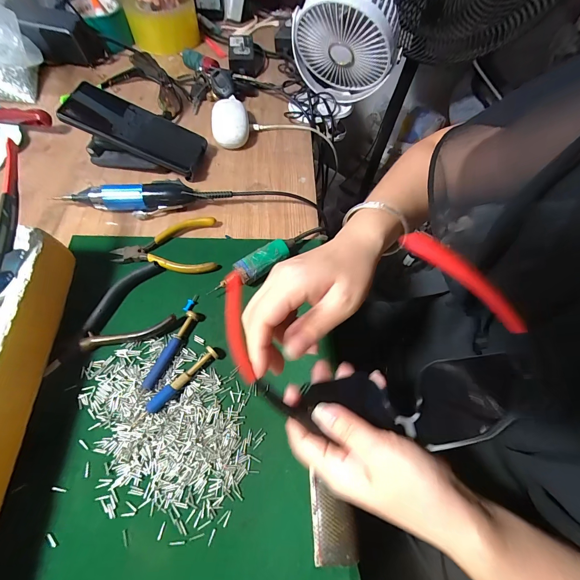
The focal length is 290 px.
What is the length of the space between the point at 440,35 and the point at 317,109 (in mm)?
498

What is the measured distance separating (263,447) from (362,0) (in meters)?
0.526

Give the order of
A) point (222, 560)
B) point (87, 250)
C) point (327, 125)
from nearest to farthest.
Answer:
point (222, 560)
point (87, 250)
point (327, 125)

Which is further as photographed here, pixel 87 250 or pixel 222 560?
pixel 87 250

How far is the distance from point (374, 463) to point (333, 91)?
583 millimetres

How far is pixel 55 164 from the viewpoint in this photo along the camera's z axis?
0.432m

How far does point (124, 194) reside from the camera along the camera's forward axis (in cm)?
37.1

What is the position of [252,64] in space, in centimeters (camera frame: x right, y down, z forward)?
(-7.3, -43.1, 56.4)

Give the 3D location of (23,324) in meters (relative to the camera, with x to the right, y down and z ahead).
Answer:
(-0.228, 0.029, 0.253)

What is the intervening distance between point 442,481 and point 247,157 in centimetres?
45.2

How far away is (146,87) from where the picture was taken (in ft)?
1.693

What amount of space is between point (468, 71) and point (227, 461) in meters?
1.252

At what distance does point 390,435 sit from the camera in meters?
0.196

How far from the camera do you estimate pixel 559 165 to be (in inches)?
7.67

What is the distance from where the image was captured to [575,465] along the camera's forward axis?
18.0 centimetres

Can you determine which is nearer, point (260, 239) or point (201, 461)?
point (201, 461)

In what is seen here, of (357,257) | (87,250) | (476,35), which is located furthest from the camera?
(476,35)

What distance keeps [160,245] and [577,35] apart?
4.985 feet

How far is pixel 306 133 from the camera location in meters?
0.487

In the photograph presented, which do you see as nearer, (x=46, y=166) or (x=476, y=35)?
(x=46, y=166)

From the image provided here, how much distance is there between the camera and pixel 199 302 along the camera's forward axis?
1.097 feet

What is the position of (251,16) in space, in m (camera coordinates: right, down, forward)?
(-0.093, -0.653, 0.702)

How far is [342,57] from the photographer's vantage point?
1.461ft
